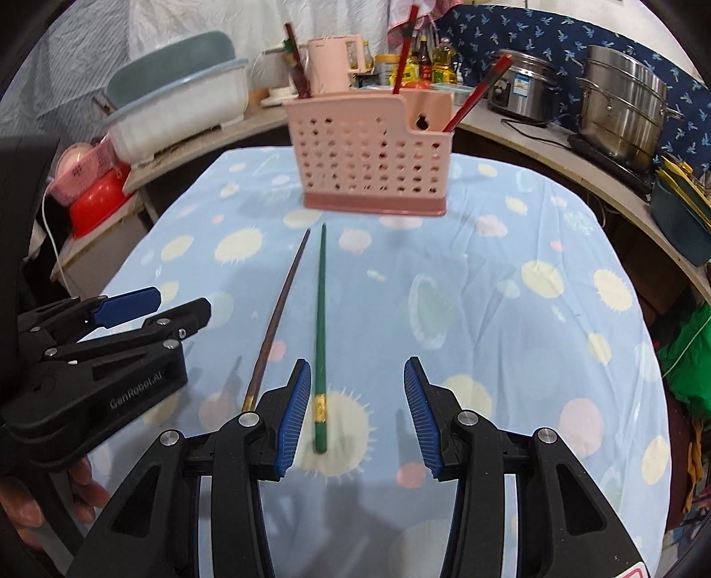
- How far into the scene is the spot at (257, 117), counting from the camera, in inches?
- 23.2 in
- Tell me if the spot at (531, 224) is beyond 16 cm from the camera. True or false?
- true
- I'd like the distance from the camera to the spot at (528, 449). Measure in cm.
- 6.5 cm
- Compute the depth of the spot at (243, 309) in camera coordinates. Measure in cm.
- 23.9 cm
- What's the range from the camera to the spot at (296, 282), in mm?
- 255 mm
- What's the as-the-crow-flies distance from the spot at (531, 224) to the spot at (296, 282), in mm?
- 293 mm
